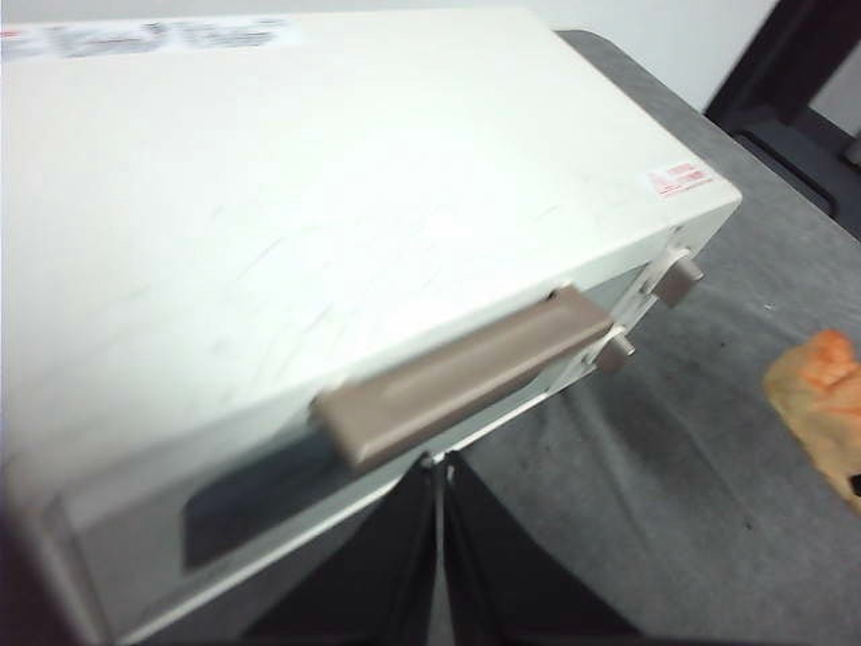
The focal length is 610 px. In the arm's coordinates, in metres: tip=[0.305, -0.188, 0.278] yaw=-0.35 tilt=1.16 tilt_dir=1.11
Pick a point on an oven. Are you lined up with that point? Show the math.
Oven: at (308, 201)
Spot straight below the gripper: (398, 544)
Offset right in the picture ~ -0.044 m
Offset up in the picture ~ 0.128 m
Picture right, in the arm's axes = (cos(yaw), sin(yaw)) = (cos(-0.35), sin(-0.35)) = (0.939, -0.343)
Picture up, in the arm's axes = (-sin(yaw), cos(yaw)) = (0.343, 0.939)
Move = offset right * picture right + offset up * picture up = -0.044 * (0.939, -0.343) + 0.128 * (0.343, 0.939) = (0.003, 0.135) m
New position = tip + move = (0.305, -0.188) + (0.003, 0.135) = (0.308, -0.053) m
Length of the move = sqrt(0.003**2 + 0.135**2) = 0.135 m
Lined up (within 0.02 m)? 0.135 >= 0.02, so no
